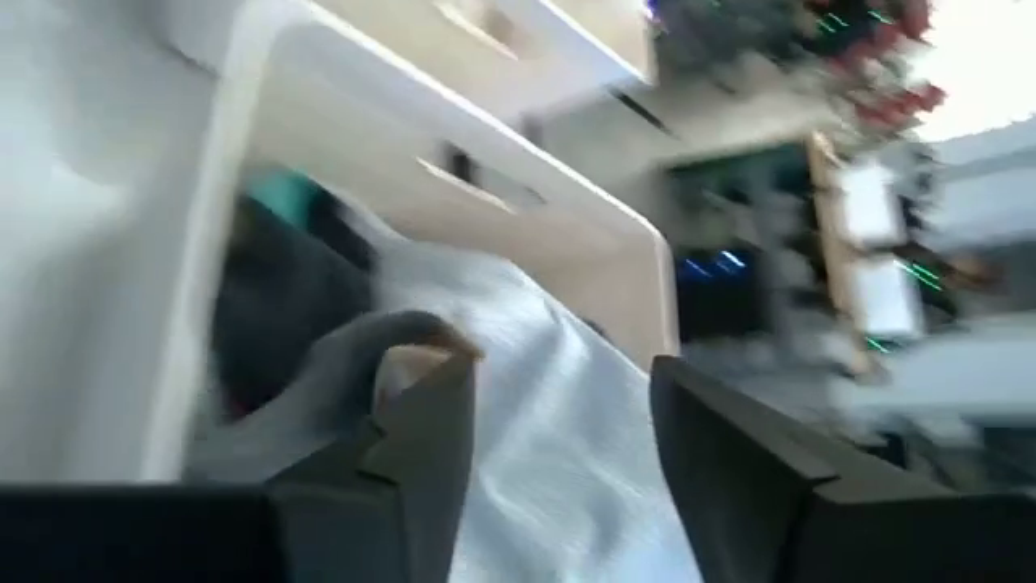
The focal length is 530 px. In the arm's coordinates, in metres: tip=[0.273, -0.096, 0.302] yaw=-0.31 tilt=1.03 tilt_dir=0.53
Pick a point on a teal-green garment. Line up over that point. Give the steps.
Teal-green garment: pixel (285, 185)
Going straight down, the gripper lands at: (137, 437)
Gap right in the picture ≈ 0.008 m
Gap up in the picture ≈ 0.120 m
Picture right, in the arm's axes = (cos(yaw), sin(yaw)) = (cos(-0.31), sin(-0.31)) = (0.952, -0.305)
Picture up, in the arm's axes = (-sin(yaw), cos(yaw)) = (0.305, 0.952)
Move = gap right × picture right + gap up × picture up = 0.008 × (0.952, -0.305) + 0.120 × (0.305, 0.952) = (0.044, 0.112) m
Target = tip + move = (0.273, -0.096) + (0.044, 0.112) = (0.317, 0.016) m
Distance to move = √(0.044² + 0.112²) = 0.120 m
Lined up to begin with (within 0.02 m)? 0.120 ≥ 0.02, so no
